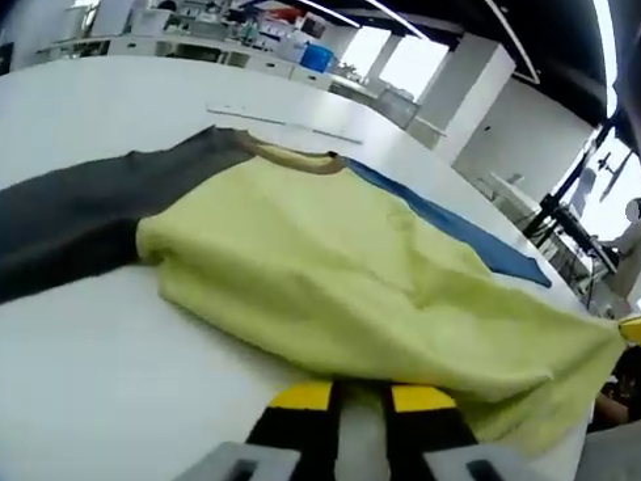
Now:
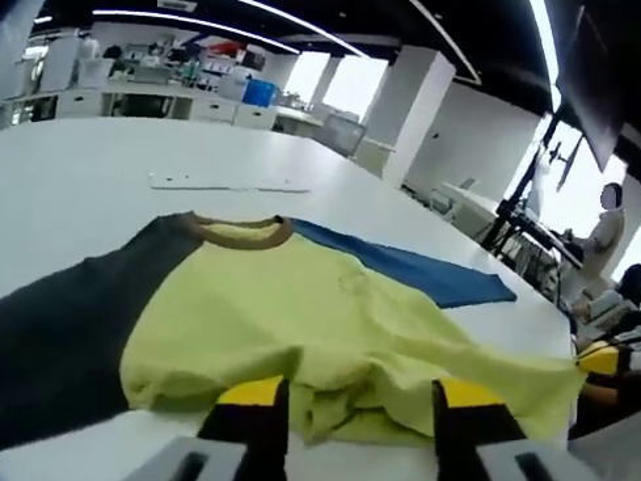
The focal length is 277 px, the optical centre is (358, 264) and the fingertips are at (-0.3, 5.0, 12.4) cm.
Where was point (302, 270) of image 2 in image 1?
[350, 199]
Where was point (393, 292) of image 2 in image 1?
[440, 238]
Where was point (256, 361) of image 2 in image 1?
[291, 260]
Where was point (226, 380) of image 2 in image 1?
[255, 268]
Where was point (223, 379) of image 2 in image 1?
[252, 266]
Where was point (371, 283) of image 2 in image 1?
[419, 225]
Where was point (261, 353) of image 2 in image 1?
[298, 255]
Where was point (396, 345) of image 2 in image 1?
[438, 279]
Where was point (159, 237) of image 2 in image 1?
[210, 144]
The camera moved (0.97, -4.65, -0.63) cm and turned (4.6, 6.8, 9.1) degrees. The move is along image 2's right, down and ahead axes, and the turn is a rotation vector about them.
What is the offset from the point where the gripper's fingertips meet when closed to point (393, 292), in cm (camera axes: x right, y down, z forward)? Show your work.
Same point in image 1: (440, 238)
Lens distortion: small
Corrected for the turn = (440, 238) rotated by (-4.6, -6.8, -9.1) degrees = (402, 251)
Disparity in y = 251 − 292 = -41 px
Pixels from centre = 251 − 264 = -13 px
Depth = (focal length × move down − pixels from centre × move ahead) / disparity = (277 × (-4.65) − (-13) × (-0.63)) / (-41) = (-1288.05 − 8.19) / (-41) = -1296.24 / (-41) = 31.6 cm
Right of the camera = (x − centre x) × depth / focal length = (393 − 358) × 31.6 / 277 = 4.0 cm
Down from the camera = (y − centre y) × depth / focal length = (292 − 264) × 31.6 / 277 = 3.2 cm
Offset = (right, down, depth) − fingertips = (4.0, 3.2, 31.6) − (-0.3, 5.0, 12.4) = (4.3, -1.8, 19.2) cm
Between the fingers? no
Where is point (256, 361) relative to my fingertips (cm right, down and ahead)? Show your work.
Same point in image 1: (291, 260)
Lens distortion: too large to triangulate
Depth ≈ 15.2 cm
Right of the camera ≈ -6.2 cm
Down from the camera ≈ 5.9 cm
Offset = (right, down, depth) − fingertips = (-6.2, 5.9, 15.2) − (-0.3, 5.0, 12.4) = (-5.9, 0.9, 2.8) cm
Between the fingers? no
